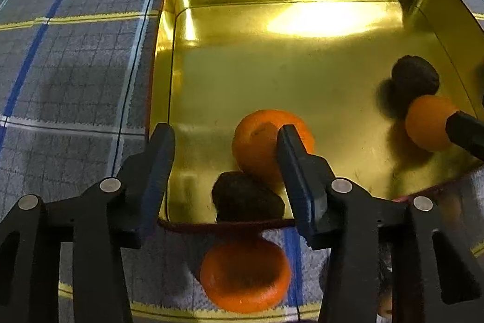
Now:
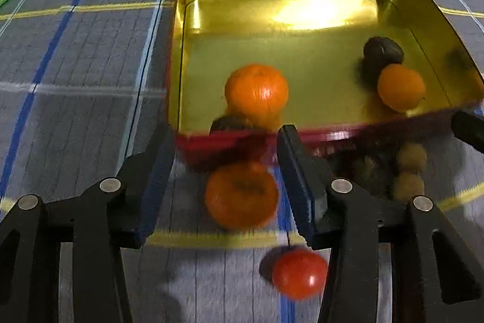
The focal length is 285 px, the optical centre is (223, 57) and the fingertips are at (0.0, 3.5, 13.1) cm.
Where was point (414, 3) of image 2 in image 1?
[445, 8]
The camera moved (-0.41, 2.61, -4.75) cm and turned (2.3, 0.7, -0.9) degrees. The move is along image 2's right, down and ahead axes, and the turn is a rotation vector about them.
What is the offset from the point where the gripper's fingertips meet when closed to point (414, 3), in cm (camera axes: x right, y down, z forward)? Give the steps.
In image 1: (445, 8)
Lens distortion: too large to triangulate
Depth by eye ≈ 24.4 cm
Right of the camera ≈ 19.8 cm
Down from the camera ≈ -5.6 cm
Offset = (right, down, depth) − fingertips = (19.8, -5.6, 24.4) − (0.0, 3.5, 13.1) = (19.8, -9.1, 11.3) cm
Between the fingers? no
